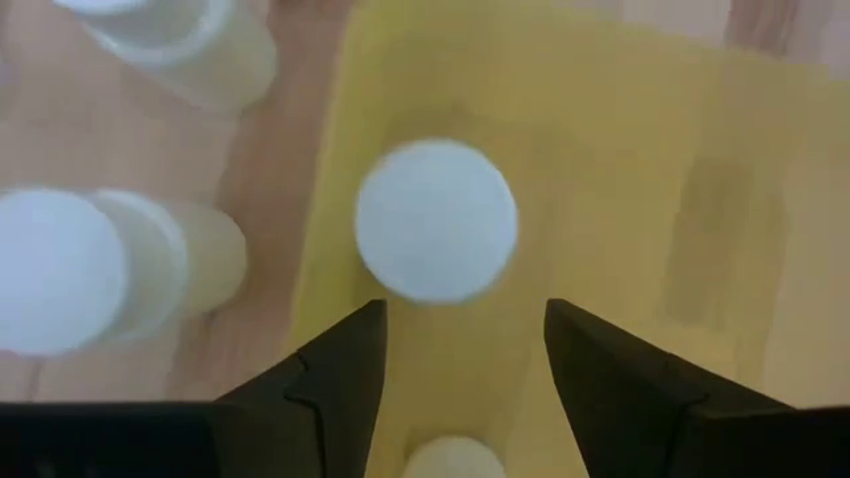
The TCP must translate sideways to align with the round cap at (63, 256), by 8.7 cm to the left.
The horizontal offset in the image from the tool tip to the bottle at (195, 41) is 6.9 cm to the left.
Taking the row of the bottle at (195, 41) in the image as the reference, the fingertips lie below it.
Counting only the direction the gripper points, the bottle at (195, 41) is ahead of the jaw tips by 2.4 cm.
